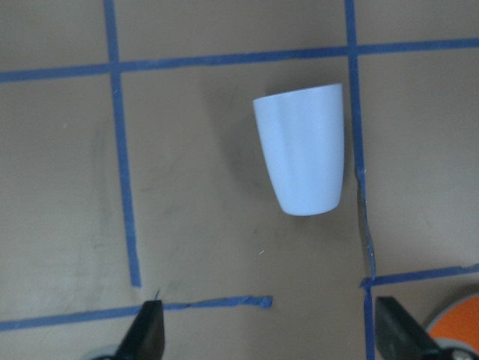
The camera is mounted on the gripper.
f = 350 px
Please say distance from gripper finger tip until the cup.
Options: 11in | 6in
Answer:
6in
